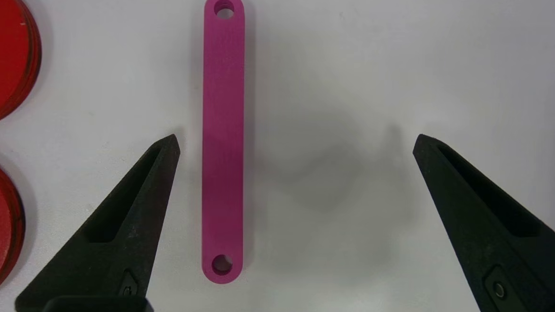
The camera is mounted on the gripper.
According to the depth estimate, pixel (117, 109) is 139 mm from the camera.
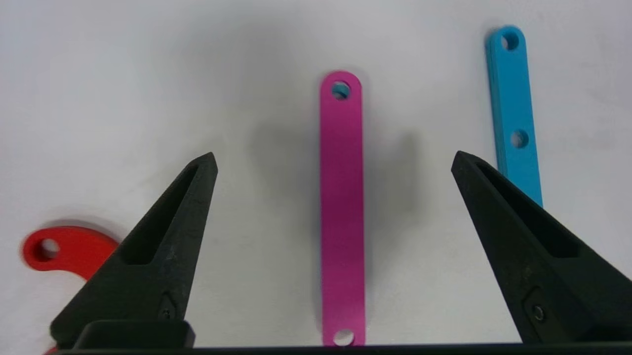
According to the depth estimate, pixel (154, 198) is 149 mm from the camera.
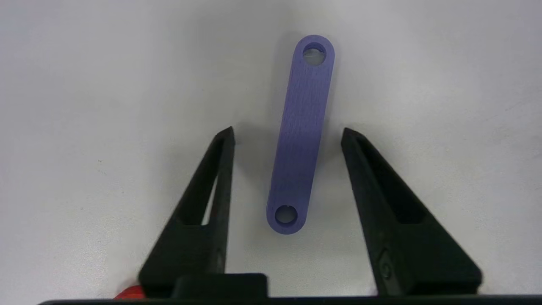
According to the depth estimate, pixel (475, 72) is 128 mm from the camera.
